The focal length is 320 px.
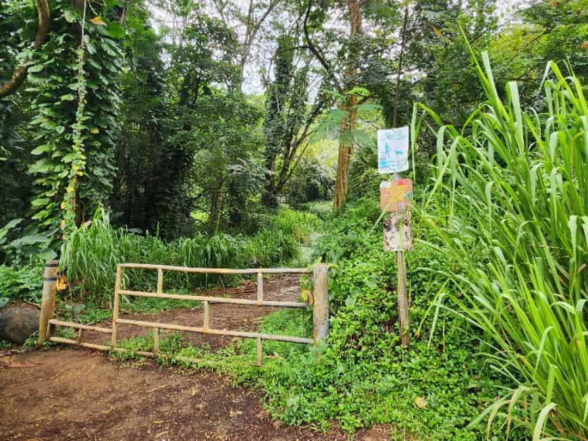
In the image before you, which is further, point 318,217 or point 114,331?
point 318,217

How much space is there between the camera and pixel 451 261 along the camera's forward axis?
2399 millimetres

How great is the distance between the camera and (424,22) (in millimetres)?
4660

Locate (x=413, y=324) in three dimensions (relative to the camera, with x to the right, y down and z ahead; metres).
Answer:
(0.91, 0.80, 2.50)

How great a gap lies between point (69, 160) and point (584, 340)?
520cm

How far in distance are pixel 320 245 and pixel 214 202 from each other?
17.4 ft

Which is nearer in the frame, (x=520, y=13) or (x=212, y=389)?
(x=212, y=389)

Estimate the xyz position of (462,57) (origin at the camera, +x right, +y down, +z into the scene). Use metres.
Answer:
(2.29, -2.22, 4.64)

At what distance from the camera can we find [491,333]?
1.70 meters

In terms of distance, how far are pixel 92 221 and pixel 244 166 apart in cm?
360

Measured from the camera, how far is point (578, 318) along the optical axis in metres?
1.34

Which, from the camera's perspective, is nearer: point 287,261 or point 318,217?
point 287,261

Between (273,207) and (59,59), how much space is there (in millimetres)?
7031

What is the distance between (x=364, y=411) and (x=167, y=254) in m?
4.17

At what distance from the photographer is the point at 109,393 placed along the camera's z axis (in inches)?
97.4

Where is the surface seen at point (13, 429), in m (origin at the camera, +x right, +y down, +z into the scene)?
(-1.92, 1.43, 2.03)

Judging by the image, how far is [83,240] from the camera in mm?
4022

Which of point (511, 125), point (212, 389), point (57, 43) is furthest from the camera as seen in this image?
point (57, 43)

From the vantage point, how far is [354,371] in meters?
2.32

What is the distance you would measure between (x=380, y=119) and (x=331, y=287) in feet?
17.3

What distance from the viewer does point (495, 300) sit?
1841 millimetres

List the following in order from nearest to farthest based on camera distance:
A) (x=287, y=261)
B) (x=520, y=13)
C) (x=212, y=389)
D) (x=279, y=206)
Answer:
(x=212, y=389) → (x=520, y=13) → (x=287, y=261) → (x=279, y=206)

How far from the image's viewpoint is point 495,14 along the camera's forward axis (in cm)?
512
